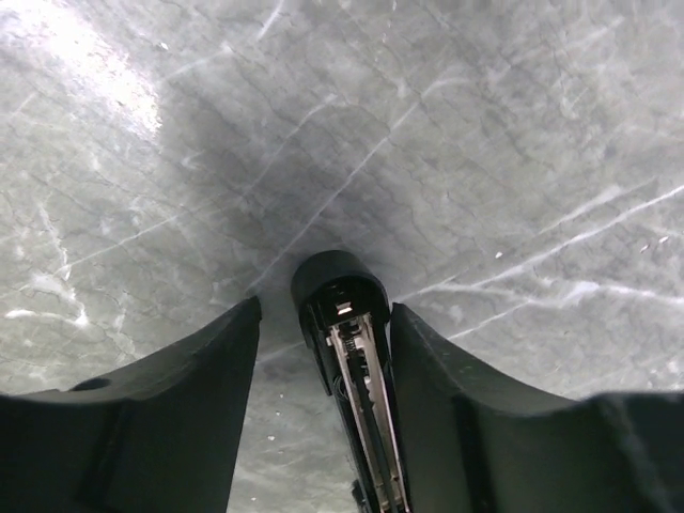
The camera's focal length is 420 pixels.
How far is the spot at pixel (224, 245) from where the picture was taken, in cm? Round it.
~14 centimetres.
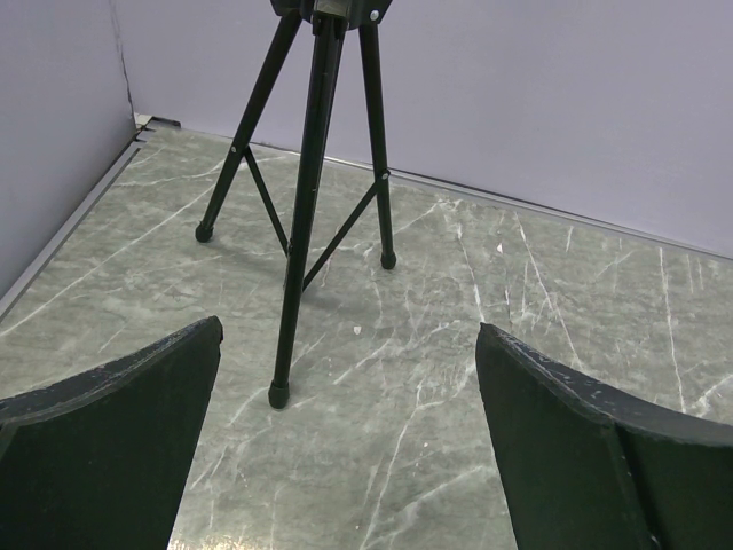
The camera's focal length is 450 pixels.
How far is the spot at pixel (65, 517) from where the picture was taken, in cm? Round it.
~7 centimetres.
